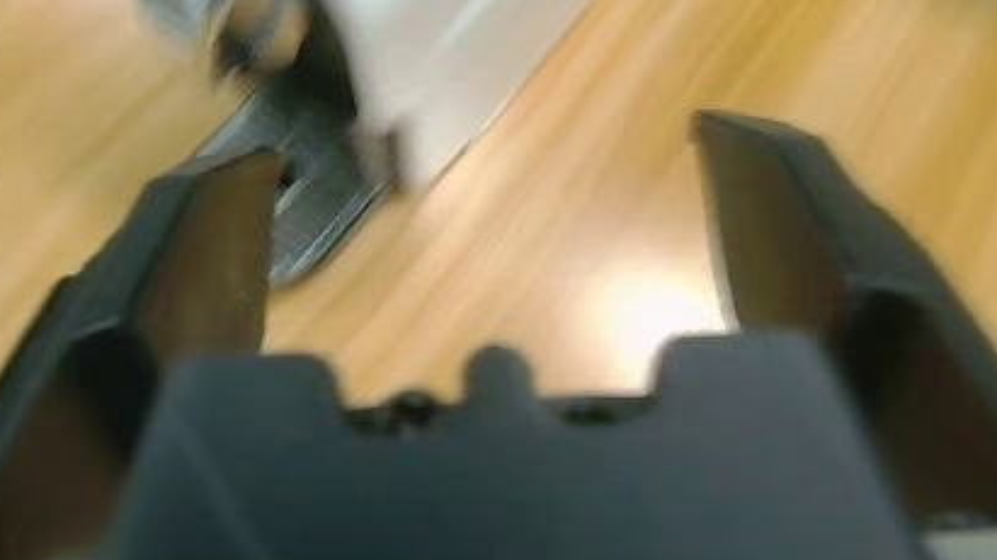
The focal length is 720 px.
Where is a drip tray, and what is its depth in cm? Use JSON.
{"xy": [326, 190], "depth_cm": 35.5}
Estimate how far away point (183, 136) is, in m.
0.386
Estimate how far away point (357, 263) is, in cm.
37.0
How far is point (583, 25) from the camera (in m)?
0.435
